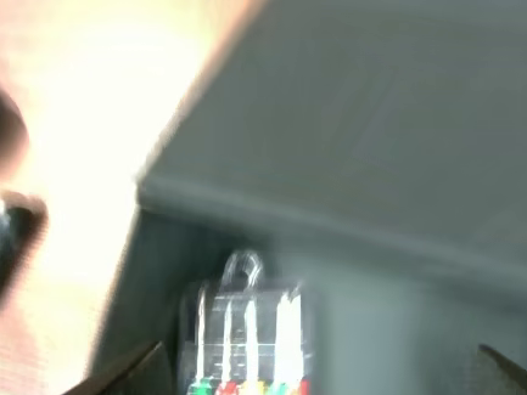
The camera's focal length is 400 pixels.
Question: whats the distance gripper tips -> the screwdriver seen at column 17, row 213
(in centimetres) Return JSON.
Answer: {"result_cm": 24.9}

